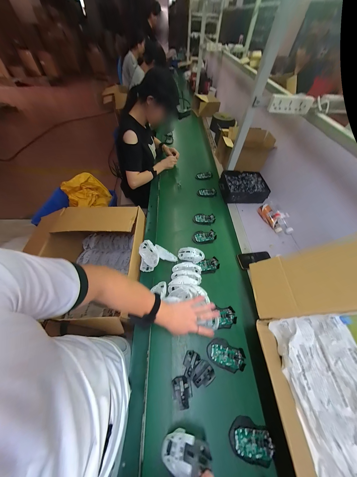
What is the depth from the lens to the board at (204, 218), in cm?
79.5
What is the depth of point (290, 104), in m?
0.616
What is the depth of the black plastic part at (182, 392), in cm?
43.0
